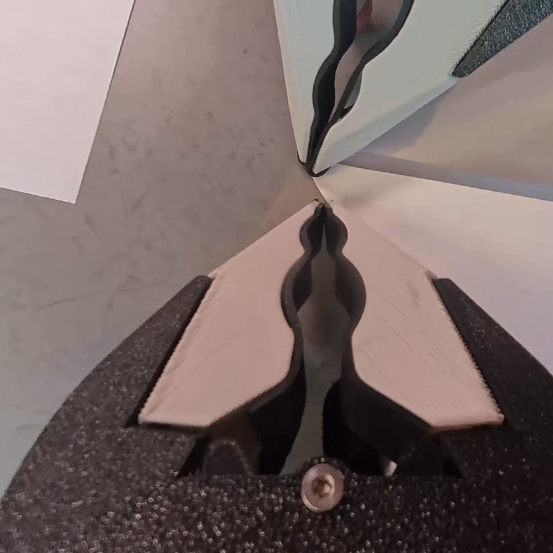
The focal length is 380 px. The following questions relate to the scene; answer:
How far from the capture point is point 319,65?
4.32 inches

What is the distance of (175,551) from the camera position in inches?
2.01

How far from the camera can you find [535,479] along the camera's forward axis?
0.178 ft

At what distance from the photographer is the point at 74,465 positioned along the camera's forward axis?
6.6 cm

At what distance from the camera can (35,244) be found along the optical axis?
155mm

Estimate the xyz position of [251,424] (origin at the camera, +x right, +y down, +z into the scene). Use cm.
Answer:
(-0.3, 2.5, 7.0)

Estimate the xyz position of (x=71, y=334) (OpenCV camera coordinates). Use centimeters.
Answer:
(-7.3, 2.0, 15.4)

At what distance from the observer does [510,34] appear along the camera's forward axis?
0.081 m

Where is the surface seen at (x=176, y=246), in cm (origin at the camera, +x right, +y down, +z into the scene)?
(-3.7, -1.3, 15.4)

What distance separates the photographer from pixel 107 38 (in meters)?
0.154

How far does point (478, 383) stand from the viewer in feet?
0.222

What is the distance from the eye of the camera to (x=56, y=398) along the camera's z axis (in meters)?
0.155
